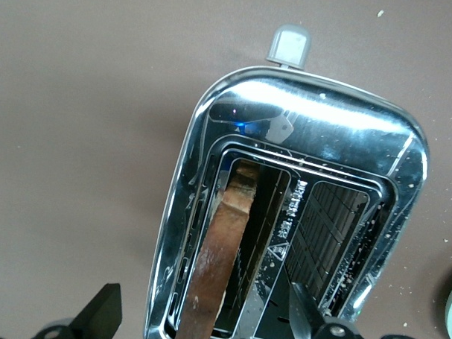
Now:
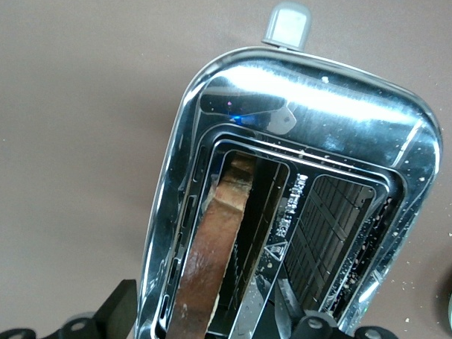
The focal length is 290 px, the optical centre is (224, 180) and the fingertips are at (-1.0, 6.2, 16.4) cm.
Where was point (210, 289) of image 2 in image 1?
[219, 283]
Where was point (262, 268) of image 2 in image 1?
[265, 267]
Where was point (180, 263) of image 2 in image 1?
[189, 262]
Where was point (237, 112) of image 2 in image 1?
[240, 120]
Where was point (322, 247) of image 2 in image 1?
[321, 249]
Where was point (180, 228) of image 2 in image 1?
[190, 229]
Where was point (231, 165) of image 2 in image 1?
[237, 171]
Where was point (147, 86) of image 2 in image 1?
[156, 97]
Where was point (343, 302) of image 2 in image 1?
[340, 300]
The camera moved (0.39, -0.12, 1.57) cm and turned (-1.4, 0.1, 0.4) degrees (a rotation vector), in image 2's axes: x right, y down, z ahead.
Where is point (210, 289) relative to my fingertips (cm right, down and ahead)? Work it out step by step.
In image 1: (219, 283)
Lens distortion: small
Without the rotation = (219, 283) rotated by (1.4, -0.1, -0.4) degrees = (219, 275)
Shift in y = 275 - 289 = -14 px
Pixels from centre = 275 - 180 = 95 px
Depth = (focal length * move down - pixels from centre * move ahead) / shift = (290 * (-0.12) - 95 * 1.57) / (-14) = (-34.8 - 149.15) / (-14) = -183.95 / (-14) = 13.1 cm
Right of the camera = (x - centre x) * depth / focal length = (210 - 224) * 13.1 / 290 = -0.6 cm
Down from the camera = (y - centre y) * depth / focal length = (289 - 180) * 13.1 / 290 = 4.9 cm
From the fingertips = (right, down, depth) - fingertips = (-0.6, 4.9, 13.1) - (-1.0, 6.2, 16.4) = (0.4, -1.3, -3.3) cm
Would closing now pinch that exact spot? maybe
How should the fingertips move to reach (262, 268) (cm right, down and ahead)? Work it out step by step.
In image 1: (265, 267)
Lens distortion: small
Without the rotation = (265, 267) rotated by (1.4, -0.1, -0.4) degrees = (265, 259)
Shift in y = 259 - 268 = -9 px, too small to triangulate
Estimated depth ~ 18.0 cm
Right of the camera = (x - centre x) * depth / focal length = (262 - 224) * 18.0 / 290 = 2.4 cm
Down from the camera = (y - centre y) * depth / focal length = (268 - 180) * 18.0 / 290 = 5.5 cm
From the fingertips = (right, down, depth) - fingertips = (2.4, 5.5, 18.0) - (-1.0, 6.2, 16.4) = (3.4, -0.7, 1.6) cm
Would closing now pinch that exact spot? no
